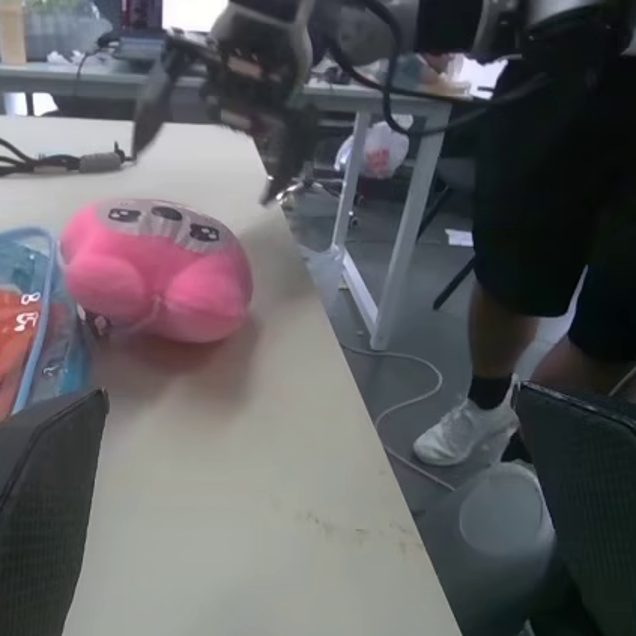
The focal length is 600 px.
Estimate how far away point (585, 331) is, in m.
0.823
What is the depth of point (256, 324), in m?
0.328
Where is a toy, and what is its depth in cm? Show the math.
Location: (157, 266)
Opposite edges: (62, 248), (251, 287)
Span in pixels = √((251 − 62)² + (287 − 248)²) = 193 px
Physical span ≈ 8.6 cm
Distance = focal length × physical span ÷ span in pixels = 600 × 8.6 ÷ 193 = 26.7 cm
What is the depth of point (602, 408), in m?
0.080
